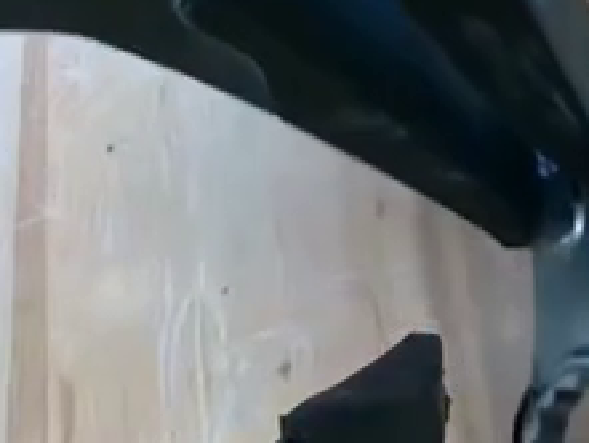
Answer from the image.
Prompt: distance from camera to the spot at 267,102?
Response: 0.095 metres

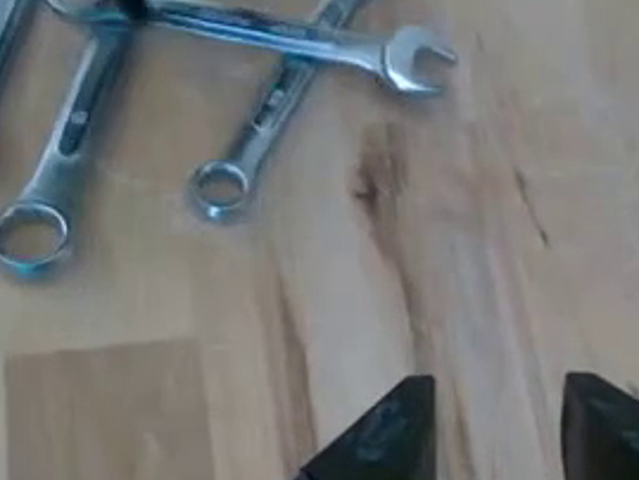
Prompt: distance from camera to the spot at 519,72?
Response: 0.238 metres

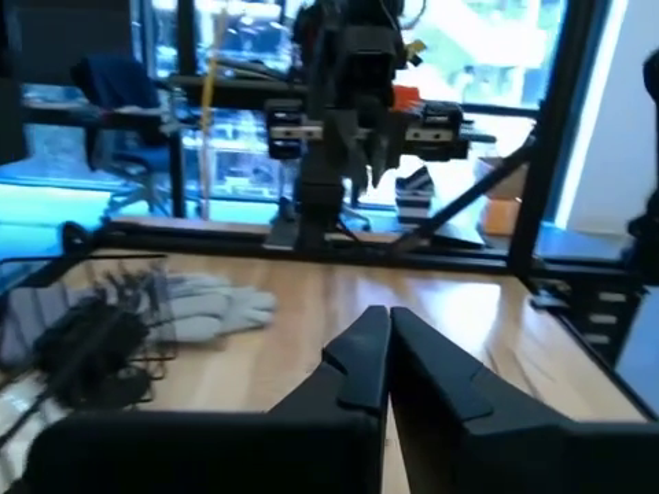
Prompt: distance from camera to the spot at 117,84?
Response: 2.920 metres

